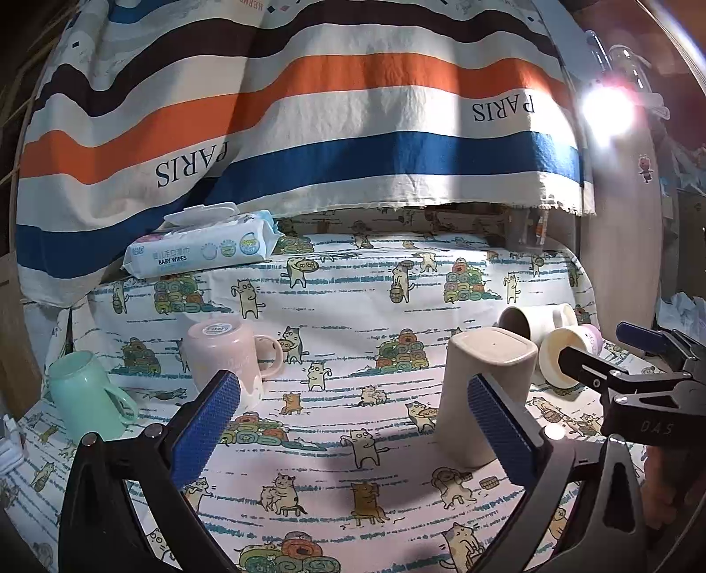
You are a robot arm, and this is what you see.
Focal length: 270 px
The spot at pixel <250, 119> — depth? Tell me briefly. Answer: Roughly 0.321 m.
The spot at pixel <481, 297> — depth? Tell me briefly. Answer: Roughly 0.376 m.
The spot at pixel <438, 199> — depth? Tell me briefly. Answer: Roughly 0.374 m.
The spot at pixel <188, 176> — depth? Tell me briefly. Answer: Roughly 0.301 m.
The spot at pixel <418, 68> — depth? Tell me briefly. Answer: Roughly 0.290 m.
